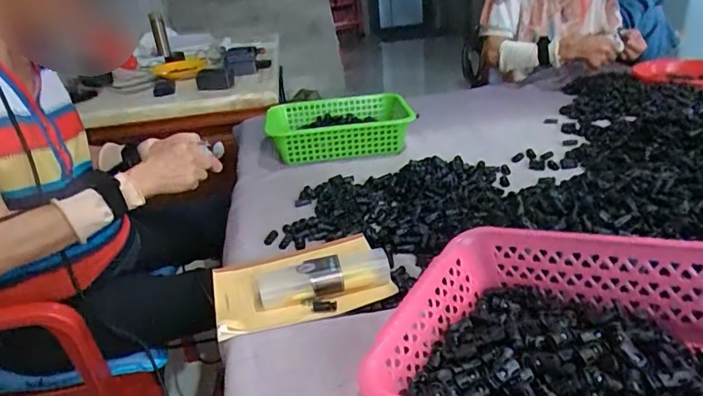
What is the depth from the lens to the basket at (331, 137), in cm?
107.6
